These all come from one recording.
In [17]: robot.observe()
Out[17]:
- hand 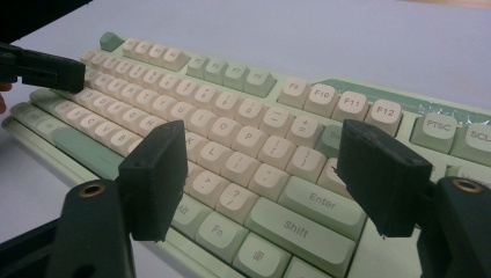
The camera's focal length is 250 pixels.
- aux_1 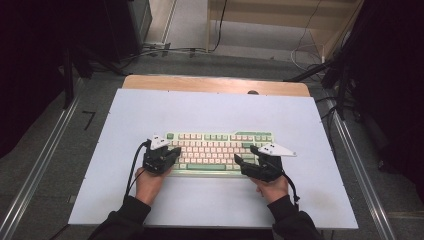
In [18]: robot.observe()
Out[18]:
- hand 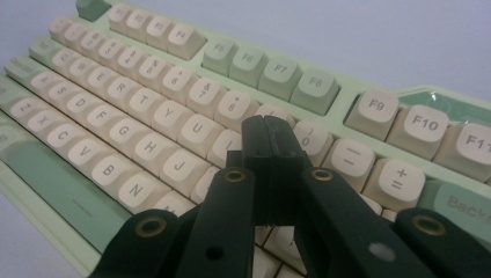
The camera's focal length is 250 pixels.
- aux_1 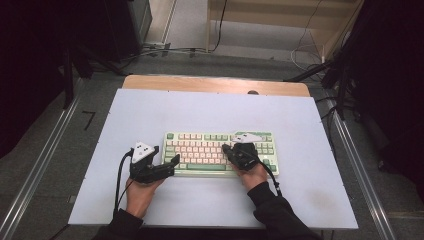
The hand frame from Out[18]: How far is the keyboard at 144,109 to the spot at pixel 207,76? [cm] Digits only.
3.8

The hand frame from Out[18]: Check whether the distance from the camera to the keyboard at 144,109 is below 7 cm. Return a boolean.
false

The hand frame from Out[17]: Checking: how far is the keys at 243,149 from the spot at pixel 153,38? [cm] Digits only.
24.5

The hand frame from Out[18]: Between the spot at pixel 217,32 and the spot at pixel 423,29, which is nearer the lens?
spot at pixel 217,32

